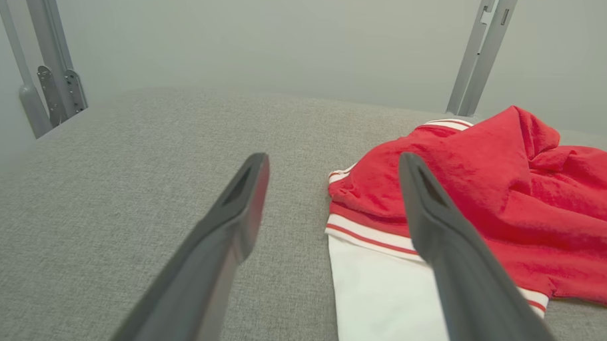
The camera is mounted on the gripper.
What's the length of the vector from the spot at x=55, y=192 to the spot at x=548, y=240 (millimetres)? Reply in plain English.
The direct distance between the spot at x=55, y=192 and the spot at x=548, y=240 works out to 418mm.
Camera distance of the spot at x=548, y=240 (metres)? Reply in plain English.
Seen from the camera, the spot at x=548, y=240 lies at a depth of 0.254m.
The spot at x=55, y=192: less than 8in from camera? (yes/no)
No.
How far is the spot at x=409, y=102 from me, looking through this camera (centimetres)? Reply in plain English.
The distance between the lens and the spot at x=409, y=102 is 79.8cm.
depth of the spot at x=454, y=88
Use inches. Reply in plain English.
The distance from the camera to the spot at x=454, y=88 is 30.3in.
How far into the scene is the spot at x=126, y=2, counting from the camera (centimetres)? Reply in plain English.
The spot at x=126, y=2 lies at roughly 71.9cm from the camera.
